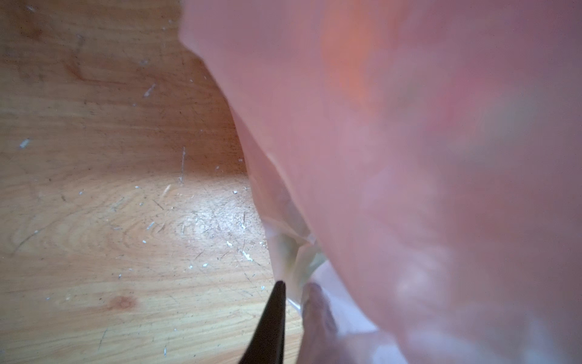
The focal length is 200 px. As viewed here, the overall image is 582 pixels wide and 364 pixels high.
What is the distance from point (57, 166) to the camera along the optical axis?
114 millimetres

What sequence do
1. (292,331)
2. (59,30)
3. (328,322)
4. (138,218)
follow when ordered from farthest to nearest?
1. (292,331)
2. (138,218)
3. (59,30)
4. (328,322)

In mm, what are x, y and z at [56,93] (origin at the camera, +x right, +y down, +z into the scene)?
(-125, -40, 107)

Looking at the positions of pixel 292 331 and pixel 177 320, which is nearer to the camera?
pixel 177 320

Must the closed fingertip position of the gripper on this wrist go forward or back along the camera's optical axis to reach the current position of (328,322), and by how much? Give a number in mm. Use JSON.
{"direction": "back", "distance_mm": 22}

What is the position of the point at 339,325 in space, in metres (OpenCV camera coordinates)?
(0.027, 0.087, 0.126)

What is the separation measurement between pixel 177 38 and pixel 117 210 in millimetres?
105

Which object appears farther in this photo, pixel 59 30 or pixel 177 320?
pixel 177 320

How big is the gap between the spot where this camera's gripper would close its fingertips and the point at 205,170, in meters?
0.094

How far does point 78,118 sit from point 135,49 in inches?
1.86

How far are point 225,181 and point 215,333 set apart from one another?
5.13 inches

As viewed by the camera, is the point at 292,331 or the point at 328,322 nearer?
the point at 328,322

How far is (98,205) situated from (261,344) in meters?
0.131

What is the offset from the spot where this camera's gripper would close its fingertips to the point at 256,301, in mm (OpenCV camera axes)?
(-34, 55, 89)

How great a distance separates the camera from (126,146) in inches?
4.81

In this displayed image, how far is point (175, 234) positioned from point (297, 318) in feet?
0.460

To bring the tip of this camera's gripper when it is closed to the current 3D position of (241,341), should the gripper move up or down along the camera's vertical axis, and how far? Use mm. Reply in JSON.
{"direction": "down", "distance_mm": 94}

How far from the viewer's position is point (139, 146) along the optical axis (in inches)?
4.90

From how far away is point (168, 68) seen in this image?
4.67 inches

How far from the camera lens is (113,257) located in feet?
0.446

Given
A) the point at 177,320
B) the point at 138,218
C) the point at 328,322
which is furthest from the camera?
the point at 177,320

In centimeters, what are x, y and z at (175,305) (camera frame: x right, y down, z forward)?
(-9.4, 9.5, 15.9)

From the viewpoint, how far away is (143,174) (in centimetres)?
12.9

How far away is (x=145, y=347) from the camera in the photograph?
160mm

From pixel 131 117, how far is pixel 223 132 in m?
0.051

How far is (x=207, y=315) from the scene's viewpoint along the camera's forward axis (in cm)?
17.1

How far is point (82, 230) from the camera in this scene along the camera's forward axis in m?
0.126
